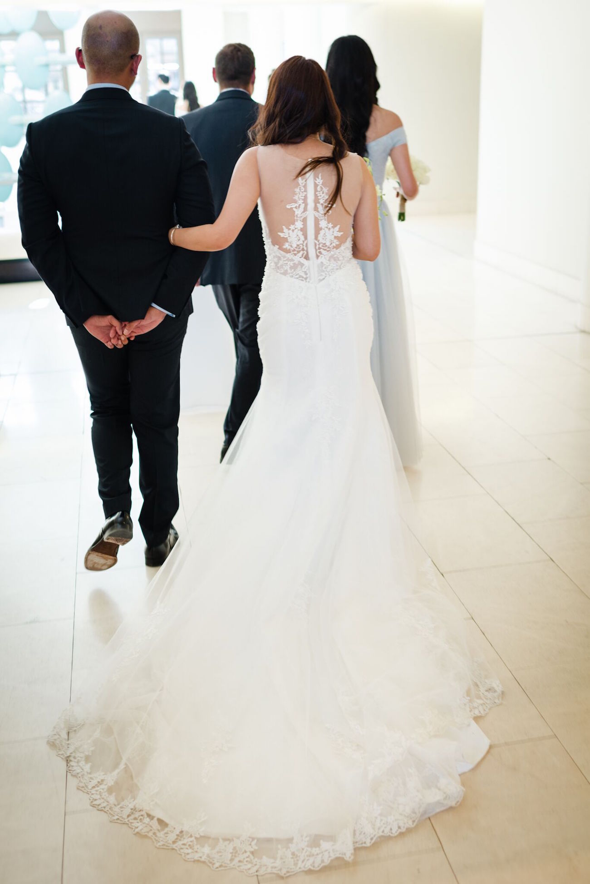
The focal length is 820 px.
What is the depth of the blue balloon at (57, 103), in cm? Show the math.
Opposite edges: (43, 113), (71, 99)
Physical size ≈ 30.7 cm
Size in the image = √((71 - 43)² + (113 - 99)²) = 31 px
Distance = focal length · physical size / size in the image = 820 · 30.7 / 31 = 812.1 cm
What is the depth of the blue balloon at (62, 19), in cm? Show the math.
Opposite edges: (48, 15), (80, 15)
Physical size ≈ 33.4 cm
Size in the image = 80 - 48 = 32 px
Distance = focal length · physical size / size in the image = 820 · 33.4 / 32 = 855.9 cm
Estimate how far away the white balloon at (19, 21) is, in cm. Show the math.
Opposite edges: (5, 12), (38, 12)
Physical size ≈ 32.6 cm
Size in the image = 38 - 5 = 33 px
Distance = focal length · physical size / size in the image = 820 · 32.6 / 33 = 810.1 cm
